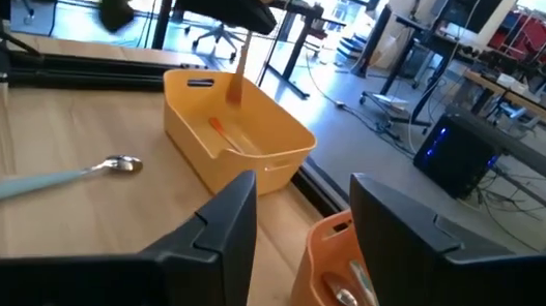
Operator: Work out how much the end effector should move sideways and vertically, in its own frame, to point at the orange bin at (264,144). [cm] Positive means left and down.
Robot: (+3.6, +14.7)
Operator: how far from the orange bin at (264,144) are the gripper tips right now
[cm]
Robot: 40.0
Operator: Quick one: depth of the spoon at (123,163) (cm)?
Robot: 38.3
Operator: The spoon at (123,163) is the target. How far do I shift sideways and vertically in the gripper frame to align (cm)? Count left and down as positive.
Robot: (+19.1, +11.8)
